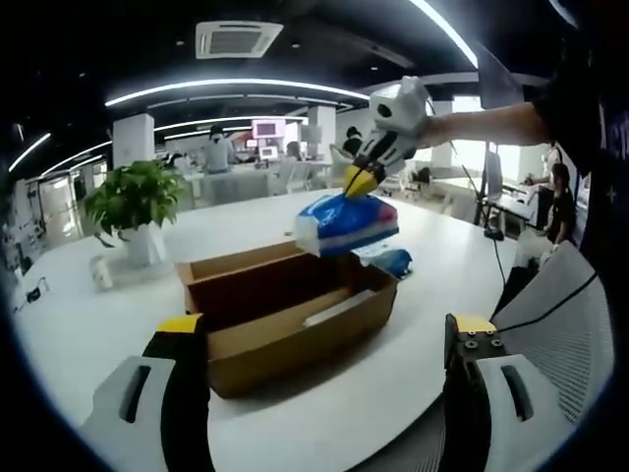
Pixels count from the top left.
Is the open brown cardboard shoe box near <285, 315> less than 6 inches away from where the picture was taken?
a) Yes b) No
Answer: b)
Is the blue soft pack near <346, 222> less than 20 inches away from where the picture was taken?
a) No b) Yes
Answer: b)
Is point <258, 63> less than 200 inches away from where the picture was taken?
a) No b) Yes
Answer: b)
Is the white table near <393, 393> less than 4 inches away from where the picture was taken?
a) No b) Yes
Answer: a)
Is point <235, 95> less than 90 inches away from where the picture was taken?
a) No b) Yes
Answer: a)
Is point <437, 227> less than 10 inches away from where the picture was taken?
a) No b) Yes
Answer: a)
